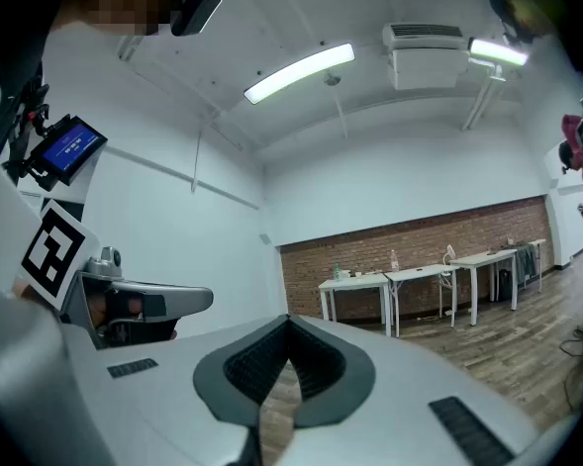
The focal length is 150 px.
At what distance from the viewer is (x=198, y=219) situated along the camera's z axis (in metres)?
1.579

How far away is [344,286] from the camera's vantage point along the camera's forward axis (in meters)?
1.558

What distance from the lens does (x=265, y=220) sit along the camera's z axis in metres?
2.656

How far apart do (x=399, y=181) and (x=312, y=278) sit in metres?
1.980

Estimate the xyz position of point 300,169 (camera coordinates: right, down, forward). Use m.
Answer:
(0.164, -1.139, 2.586)

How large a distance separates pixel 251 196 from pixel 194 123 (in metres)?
1.462

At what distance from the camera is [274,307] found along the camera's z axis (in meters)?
2.294

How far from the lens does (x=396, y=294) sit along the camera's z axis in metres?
1.372

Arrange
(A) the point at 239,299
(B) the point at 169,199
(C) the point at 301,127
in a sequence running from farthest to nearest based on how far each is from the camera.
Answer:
(C) the point at 301,127
(A) the point at 239,299
(B) the point at 169,199

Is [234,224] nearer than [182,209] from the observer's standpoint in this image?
No

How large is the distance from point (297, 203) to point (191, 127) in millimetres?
2018

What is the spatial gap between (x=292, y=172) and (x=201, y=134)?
1631mm

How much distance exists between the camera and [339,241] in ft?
7.430

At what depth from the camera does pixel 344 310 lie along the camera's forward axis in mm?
2025

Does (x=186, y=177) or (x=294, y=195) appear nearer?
(x=186, y=177)

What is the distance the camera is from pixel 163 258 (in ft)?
3.800

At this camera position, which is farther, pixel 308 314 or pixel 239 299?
pixel 308 314

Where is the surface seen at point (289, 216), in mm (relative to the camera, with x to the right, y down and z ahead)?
(-33, -291, 2567)

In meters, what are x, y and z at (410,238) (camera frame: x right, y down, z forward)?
(1.664, 0.066, 1.796)

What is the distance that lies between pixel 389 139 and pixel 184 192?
2.982m

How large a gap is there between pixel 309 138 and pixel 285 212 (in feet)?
4.667

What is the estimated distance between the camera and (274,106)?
6.070ft

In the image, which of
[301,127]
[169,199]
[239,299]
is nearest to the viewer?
[169,199]
